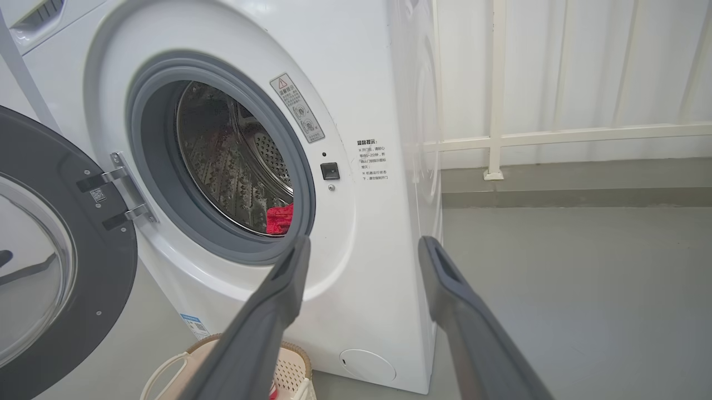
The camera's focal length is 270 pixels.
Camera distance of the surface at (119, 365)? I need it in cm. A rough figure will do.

70 cm

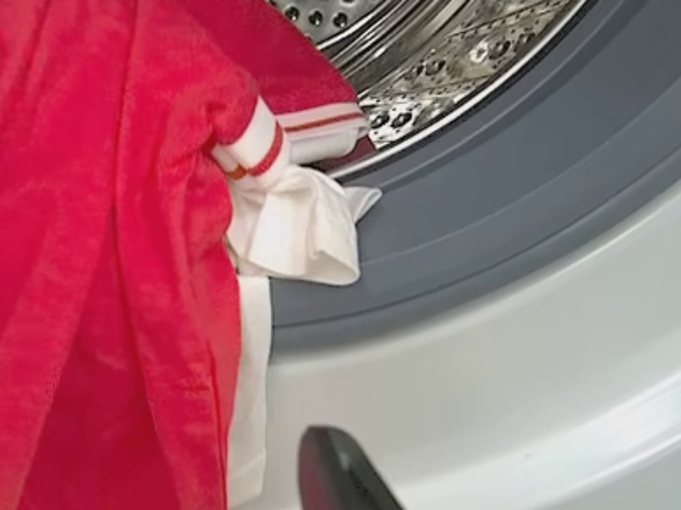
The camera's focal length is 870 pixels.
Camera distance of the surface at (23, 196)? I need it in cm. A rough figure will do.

20 cm

